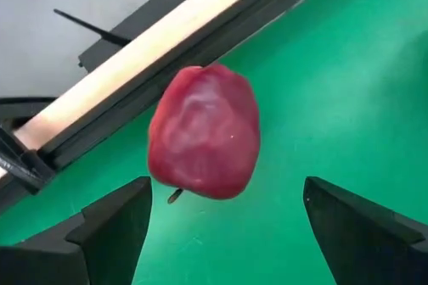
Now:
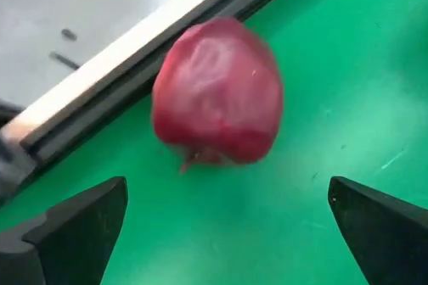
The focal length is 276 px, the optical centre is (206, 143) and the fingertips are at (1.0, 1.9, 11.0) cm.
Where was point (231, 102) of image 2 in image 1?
[209, 162]
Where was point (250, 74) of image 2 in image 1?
[229, 137]
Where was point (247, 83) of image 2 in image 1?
[225, 145]
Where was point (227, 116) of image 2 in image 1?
[205, 173]
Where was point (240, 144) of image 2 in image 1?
[216, 190]
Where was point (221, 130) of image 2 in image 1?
[200, 182]
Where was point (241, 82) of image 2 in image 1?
[219, 145]
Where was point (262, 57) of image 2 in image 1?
[242, 114]
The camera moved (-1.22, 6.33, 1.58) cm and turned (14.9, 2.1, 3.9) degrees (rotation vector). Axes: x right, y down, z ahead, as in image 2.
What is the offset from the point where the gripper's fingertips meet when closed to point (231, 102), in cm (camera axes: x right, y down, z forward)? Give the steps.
Same point in image 1: (209, 162)
Lens distortion: small
Corrected for the turn = (209, 162) rotated by (-14.9, -2.1, -3.9) degrees = (203, 237)
Parallax in y = 237 - 102 = 135 px
Pixels from centre = 237 - 143 = 94 px
Depth = (focal length * move down - pixels from centre * move ahead) / parallax = (276 * 6.33 - 94 * 1.58) / 135 = (1747.08 - 148.52) / 135 = 1598.56 / 135 = 11.8 cm
Right of the camera = (x - centre x) * depth / focal length = (231 - 206) * 11.8 / 276 = 1.1 cm
Down from the camera = (y - centre y) * depth / focal length = (102 - 143) * 11.8 / 276 = -1.8 cm
Offset = (right, down, depth) - fingertips = (1.1, -1.8, 11.8) - (1.0, 1.9, 11.0) = (0.1, -3.7, 0.8) cm
Would the fingertips close on that exact spot? no
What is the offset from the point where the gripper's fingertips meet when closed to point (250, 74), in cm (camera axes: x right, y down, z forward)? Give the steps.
Same point in image 1: (229, 137)
Lens distortion: small
Corrected for the turn = (229, 137) rotated by (-14.9, -2.1, -3.9) degrees = (221, 209)
Parallax in y = 209 - 74 = 135 px
Pixels from centre = 209 - 143 = 66 px
Depth = (focal length * move down - pixels from centre * move ahead) / parallax = (276 * 6.33 - 66 * 1.58) / 135 = (1747.08 - 104.28) / 135 = 1642.8 / 135 = 12.2 cm
Right of the camera = (x - centre x) * depth / focal length = (250 - 206) * 12.2 / 276 = 1.9 cm
Down from the camera = (y - centre y) * depth / focal length = (74 - 143) * 12.2 / 276 = -3.0 cm
Offset = (right, down, depth) - fingertips = (1.9, -3.0, 12.2) - (1.0, 1.9, 11.0) = (0.9, -4.9, 1.2) cm
Would the fingertips close on that exact spot? no
